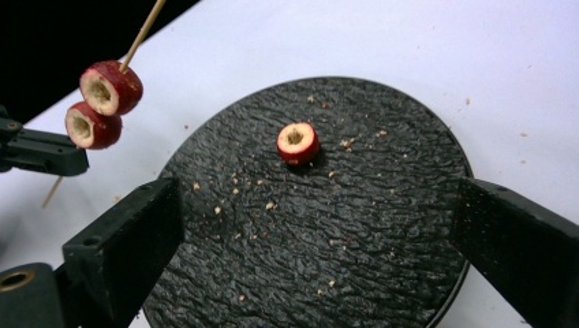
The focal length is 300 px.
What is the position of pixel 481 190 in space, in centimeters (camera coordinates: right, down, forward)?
(5.4, 0.8, 8.2)

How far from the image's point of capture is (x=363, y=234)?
16.4cm

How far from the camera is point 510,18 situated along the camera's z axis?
0.805 ft

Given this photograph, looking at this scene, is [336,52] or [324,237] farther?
[336,52]

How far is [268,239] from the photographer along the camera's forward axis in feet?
0.600

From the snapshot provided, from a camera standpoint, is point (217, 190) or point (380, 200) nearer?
point (380, 200)

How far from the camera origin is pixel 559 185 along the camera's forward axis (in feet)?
0.521

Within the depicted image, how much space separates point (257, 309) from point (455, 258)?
100mm

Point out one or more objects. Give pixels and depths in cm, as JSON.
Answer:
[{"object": "plate", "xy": [307, 274], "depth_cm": 16.1}, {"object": "loose fruit", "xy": [298, 144], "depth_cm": 19.8}, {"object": "skewered fruits", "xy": [109, 89], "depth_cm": 16.3}]

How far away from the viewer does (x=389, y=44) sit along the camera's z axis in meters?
0.275

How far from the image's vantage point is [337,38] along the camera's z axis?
307 millimetres

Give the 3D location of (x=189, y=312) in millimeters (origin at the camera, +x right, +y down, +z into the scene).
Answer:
(-54, 81, 161)

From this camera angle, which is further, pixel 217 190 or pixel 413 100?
pixel 217 190

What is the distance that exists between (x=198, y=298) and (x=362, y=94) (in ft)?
0.567

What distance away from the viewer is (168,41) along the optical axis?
453mm

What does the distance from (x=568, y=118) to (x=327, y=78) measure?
0.513 feet

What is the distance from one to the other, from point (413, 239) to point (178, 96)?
0.291 m

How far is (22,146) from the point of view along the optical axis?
0.194m
